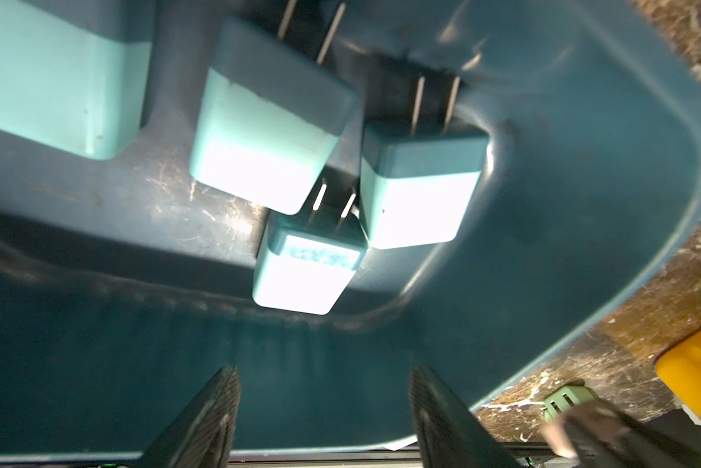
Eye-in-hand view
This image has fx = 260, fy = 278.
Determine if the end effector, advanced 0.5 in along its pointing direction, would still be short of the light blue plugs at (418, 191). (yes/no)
yes
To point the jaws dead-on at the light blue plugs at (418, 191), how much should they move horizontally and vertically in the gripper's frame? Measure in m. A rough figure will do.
Move the gripper 0.04 m to the right and 0.06 m up.
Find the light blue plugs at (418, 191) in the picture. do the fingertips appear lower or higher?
The fingertips are lower in the picture.
